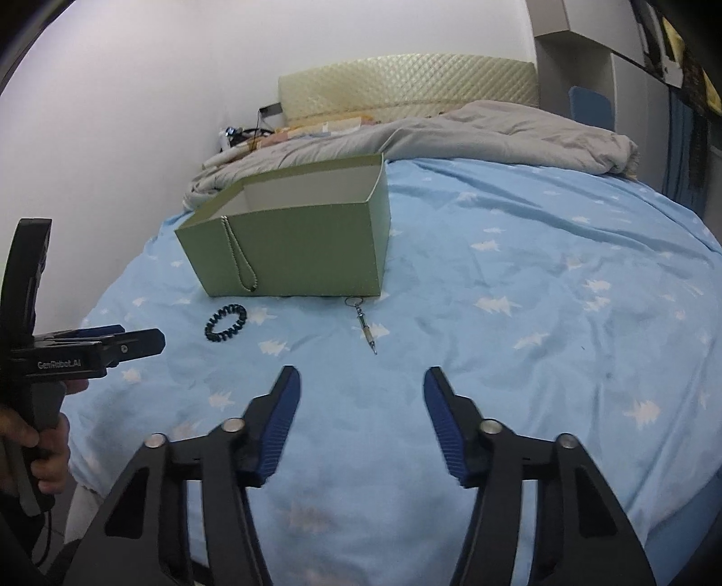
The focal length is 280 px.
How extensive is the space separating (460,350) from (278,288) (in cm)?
21.0

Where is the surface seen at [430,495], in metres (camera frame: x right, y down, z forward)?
(0.044, 0.118, 0.134)

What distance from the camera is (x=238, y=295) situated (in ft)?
1.10

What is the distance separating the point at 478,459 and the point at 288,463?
14.6 centimetres

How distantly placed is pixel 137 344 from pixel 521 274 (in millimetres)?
372

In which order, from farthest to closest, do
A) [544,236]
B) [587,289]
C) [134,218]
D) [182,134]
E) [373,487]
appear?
[182,134] → [134,218] → [544,236] → [587,289] → [373,487]

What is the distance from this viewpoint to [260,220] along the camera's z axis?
25.9 cm

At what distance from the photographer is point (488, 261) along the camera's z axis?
30.7 centimetres

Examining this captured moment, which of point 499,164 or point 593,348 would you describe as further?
point 499,164

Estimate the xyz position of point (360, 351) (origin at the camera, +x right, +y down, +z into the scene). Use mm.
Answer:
(2, 43, 240)

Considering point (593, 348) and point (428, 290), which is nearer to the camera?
point (593, 348)

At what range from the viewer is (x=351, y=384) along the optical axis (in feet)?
0.70

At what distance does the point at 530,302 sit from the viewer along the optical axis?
0.25 metres

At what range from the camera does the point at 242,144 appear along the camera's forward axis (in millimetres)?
1449

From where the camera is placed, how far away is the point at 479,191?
487 millimetres

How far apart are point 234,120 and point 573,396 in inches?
91.22

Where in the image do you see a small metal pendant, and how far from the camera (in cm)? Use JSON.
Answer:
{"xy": [365, 328], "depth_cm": 26.0}

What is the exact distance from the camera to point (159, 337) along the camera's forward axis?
0.542 feet
